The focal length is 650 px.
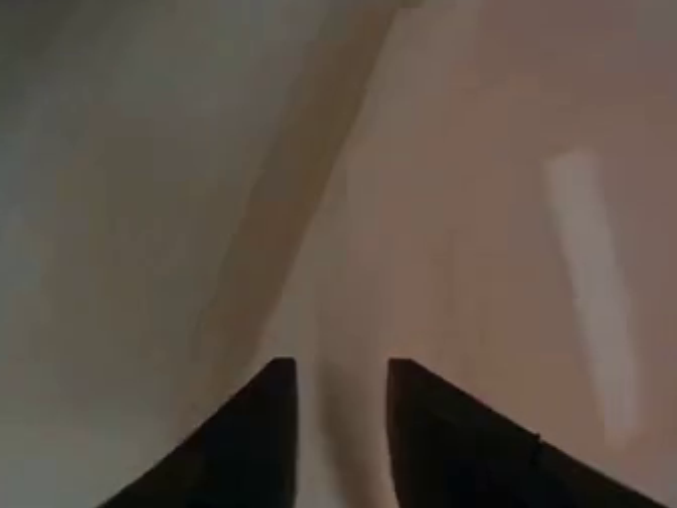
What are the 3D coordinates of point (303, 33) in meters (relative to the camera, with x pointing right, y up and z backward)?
(-0.007, 0.045, -0.135)

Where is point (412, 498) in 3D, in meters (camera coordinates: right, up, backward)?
(0.010, -0.034, -0.089)

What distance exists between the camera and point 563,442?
166mm

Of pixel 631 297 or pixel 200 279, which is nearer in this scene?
pixel 200 279

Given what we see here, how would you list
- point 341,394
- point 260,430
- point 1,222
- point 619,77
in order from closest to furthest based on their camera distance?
point 260,430 → point 1,222 → point 341,394 → point 619,77

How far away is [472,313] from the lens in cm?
15.3

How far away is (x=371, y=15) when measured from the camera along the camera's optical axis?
5.47 inches

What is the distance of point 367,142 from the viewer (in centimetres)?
13.9

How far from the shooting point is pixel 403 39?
0.142m

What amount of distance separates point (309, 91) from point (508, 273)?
0.063 meters

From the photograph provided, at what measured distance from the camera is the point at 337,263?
13.7cm

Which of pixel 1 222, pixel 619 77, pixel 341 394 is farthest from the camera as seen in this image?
pixel 619 77

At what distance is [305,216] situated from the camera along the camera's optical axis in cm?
13.4

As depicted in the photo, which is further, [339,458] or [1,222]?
[339,458]

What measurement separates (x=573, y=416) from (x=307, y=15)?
0.378 ft

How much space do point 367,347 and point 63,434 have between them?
0.065m

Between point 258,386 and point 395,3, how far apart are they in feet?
0.295

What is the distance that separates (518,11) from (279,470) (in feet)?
0.381

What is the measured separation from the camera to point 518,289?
15.7cm

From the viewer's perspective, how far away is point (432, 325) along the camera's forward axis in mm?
150

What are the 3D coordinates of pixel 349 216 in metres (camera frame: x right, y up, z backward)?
(0.002, 0.008, -0.137)

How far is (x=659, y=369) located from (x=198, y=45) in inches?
5.52
